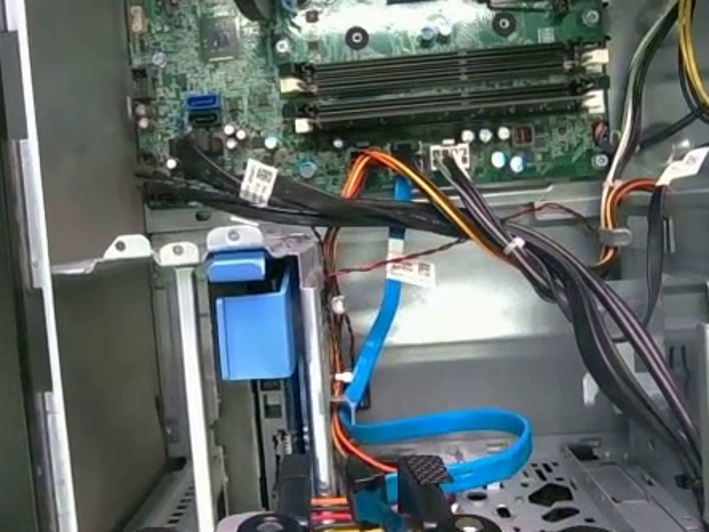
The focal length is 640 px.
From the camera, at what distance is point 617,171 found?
0.318m

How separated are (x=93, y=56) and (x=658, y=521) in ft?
1.047

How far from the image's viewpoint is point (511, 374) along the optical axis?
1.173 ft

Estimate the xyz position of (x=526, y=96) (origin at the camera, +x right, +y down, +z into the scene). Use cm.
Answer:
(8.5, -8.5, 31.8)

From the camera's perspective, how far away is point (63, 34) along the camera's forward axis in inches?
9.49

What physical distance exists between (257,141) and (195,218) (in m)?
0.056

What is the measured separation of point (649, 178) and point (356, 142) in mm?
140

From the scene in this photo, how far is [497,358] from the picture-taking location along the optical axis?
0.357 metres

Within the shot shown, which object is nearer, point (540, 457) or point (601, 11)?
point (601, 11)

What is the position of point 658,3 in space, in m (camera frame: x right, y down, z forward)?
(0.157, -0.136, 0.329)

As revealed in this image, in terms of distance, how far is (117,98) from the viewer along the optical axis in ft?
0.991

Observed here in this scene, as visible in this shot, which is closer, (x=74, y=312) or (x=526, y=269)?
(x=74, y=312)

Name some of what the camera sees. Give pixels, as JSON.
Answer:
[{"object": "blue data cable", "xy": [452, 422]}]

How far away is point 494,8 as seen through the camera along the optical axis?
32.2 cm

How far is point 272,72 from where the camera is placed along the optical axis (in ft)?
1.072

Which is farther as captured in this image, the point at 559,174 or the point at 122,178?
the point at 559,174

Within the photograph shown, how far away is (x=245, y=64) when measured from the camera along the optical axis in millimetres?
326

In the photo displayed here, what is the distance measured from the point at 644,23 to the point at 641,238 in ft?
0.396
